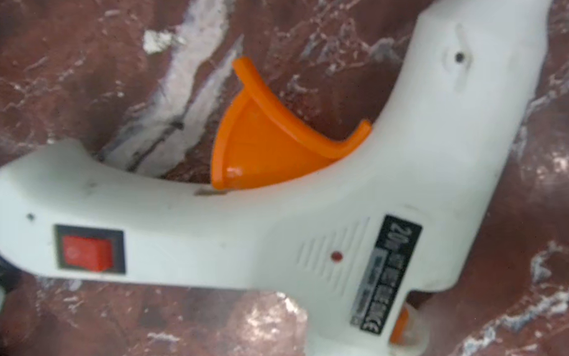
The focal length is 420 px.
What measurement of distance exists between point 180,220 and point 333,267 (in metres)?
0.036

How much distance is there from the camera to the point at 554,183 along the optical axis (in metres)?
0.100

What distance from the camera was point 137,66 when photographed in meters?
0.124

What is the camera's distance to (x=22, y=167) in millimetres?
111

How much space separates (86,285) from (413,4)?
0.125 m

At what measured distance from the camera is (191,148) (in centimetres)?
12.6

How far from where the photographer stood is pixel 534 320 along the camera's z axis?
11.3cm

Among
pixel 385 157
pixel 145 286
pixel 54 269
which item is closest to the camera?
pixel 385 157

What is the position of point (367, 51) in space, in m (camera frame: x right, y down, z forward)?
(0.022, -0.031, 0.105)

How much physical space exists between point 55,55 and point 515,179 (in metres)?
0.129

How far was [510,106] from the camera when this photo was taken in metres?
0.081

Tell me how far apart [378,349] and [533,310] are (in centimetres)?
5.0

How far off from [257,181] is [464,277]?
64mm

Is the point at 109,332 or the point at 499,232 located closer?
the point at 499,232

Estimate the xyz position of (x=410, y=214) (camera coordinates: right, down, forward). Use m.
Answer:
(0.029, 0.008, 0.093)

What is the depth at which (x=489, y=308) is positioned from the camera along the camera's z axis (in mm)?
115

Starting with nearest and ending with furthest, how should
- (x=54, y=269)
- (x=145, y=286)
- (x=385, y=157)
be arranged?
(x=385, y=157) → (x=54, y=269) → (x=145, y=286)

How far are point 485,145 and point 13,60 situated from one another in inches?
4.98

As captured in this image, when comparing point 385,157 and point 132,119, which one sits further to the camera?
point 132,119

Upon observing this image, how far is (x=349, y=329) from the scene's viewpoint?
104 millimetres

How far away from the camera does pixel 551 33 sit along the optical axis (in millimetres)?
91

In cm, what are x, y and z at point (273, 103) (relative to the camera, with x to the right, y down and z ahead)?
(-0.2, -1.7, 10.5)

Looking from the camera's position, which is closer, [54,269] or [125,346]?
[54,269]
